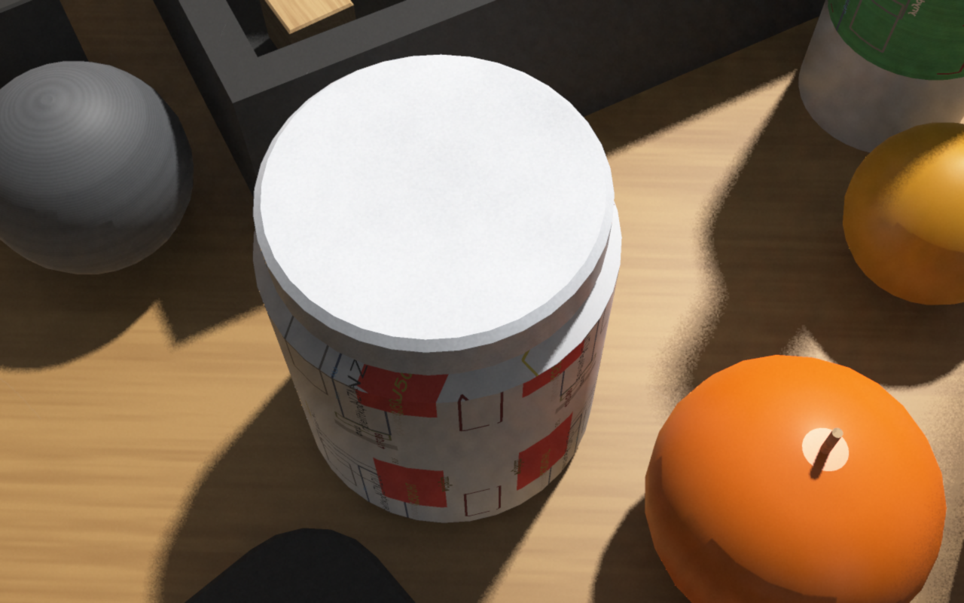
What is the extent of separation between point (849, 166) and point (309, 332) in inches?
8.85

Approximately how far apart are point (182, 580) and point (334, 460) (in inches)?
2.24

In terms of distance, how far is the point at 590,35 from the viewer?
35.5cm

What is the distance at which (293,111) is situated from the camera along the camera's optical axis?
1.031ft

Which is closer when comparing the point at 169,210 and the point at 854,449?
the point at 854,449

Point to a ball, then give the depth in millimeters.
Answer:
(89,168), 310 millimeters

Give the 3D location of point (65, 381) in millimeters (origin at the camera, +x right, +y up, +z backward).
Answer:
(-132, -25, -341)

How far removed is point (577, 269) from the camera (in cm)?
23.1

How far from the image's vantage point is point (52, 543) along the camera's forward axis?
315mm

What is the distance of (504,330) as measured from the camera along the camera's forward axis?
0.225m

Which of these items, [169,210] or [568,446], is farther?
[169,210]

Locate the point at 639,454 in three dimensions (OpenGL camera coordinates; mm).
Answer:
(48, -46, -327)

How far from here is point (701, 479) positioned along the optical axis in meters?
0.261

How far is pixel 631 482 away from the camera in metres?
0.323

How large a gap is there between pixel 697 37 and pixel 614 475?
6.46 inches

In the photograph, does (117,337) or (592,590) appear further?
(117,337)

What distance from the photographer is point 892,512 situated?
25.0 centimetres

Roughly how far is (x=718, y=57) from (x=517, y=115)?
179 millimetres
